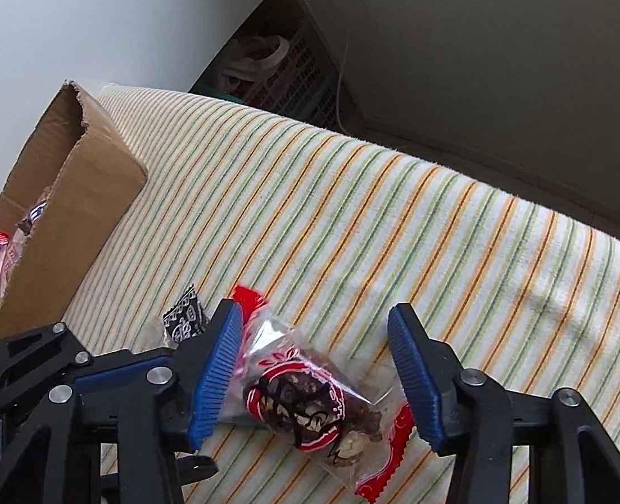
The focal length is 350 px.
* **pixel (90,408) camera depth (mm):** 66
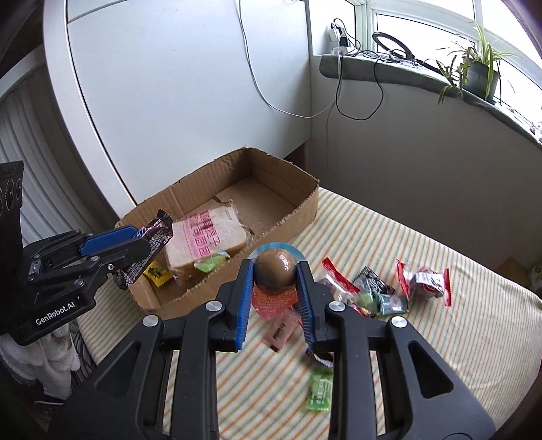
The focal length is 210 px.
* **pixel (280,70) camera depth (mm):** 462
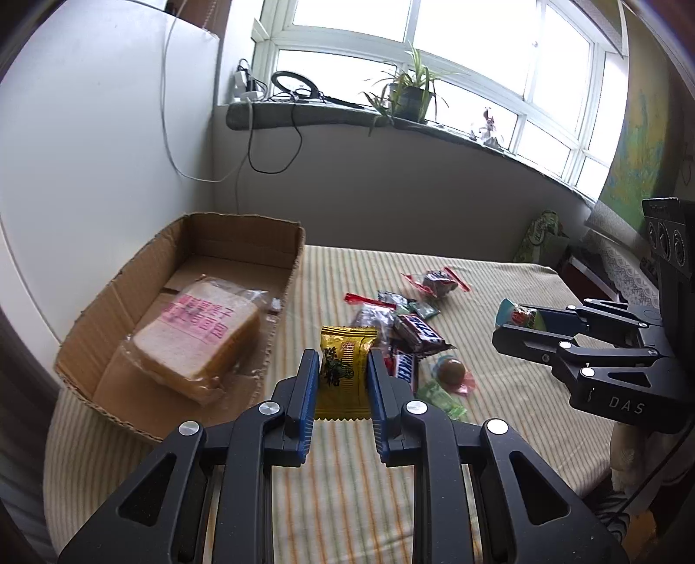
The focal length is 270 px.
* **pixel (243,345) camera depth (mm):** 214
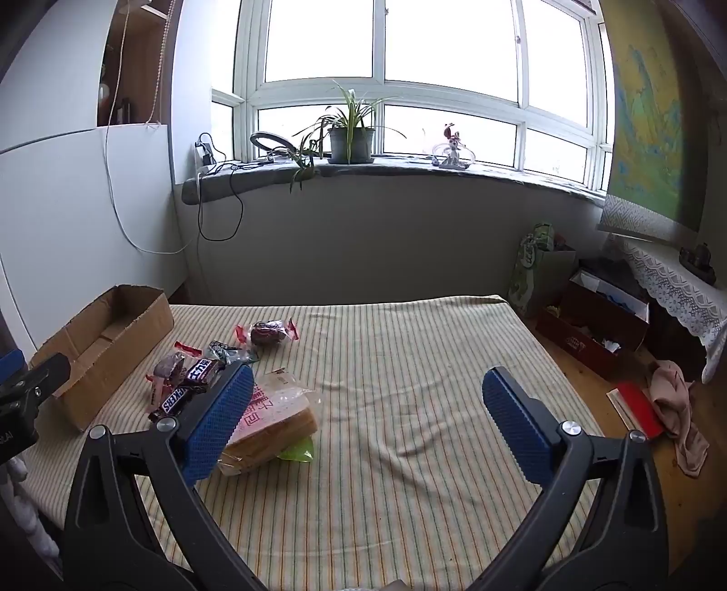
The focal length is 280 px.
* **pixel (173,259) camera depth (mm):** 723
